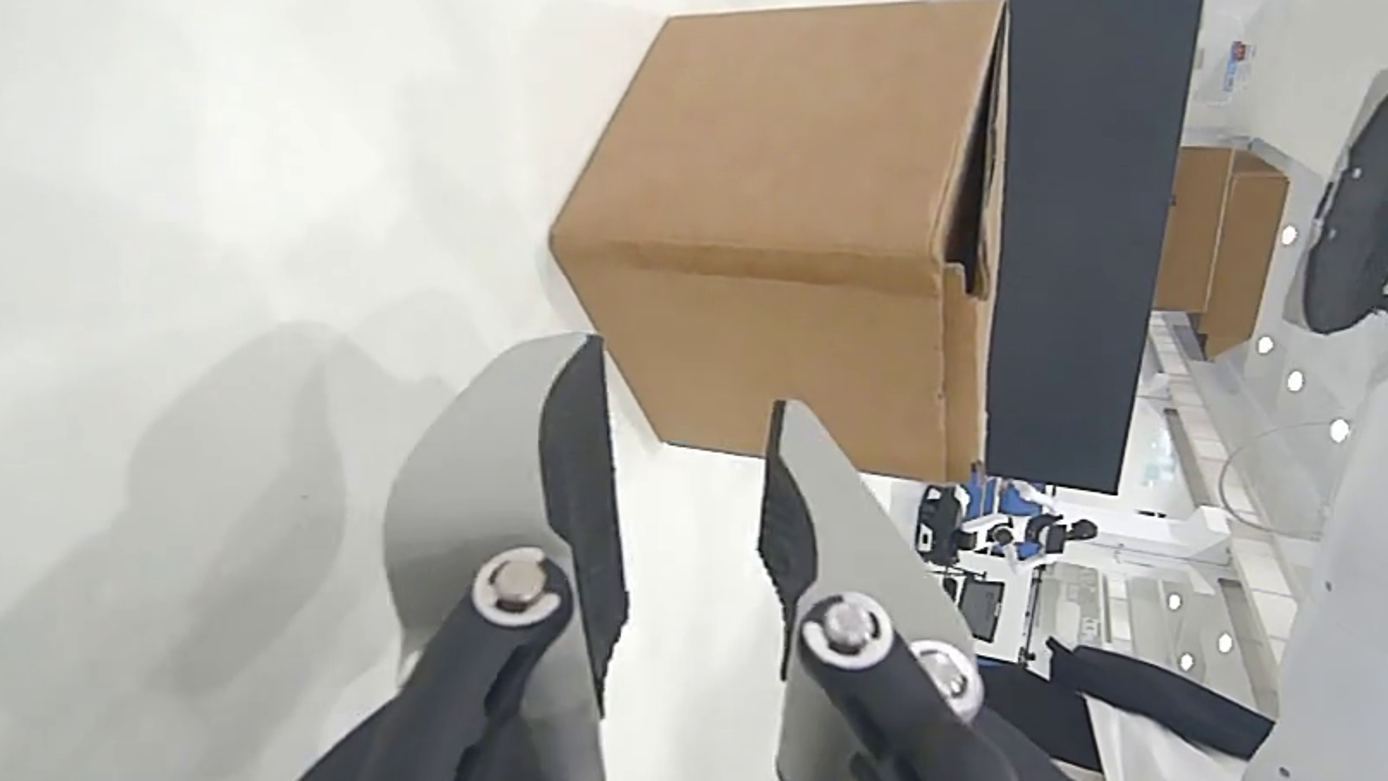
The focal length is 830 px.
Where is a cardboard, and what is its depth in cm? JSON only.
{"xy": [781, 221], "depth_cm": 15.5}
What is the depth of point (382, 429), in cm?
13.7
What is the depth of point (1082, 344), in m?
1.061
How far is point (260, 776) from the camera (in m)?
0.122
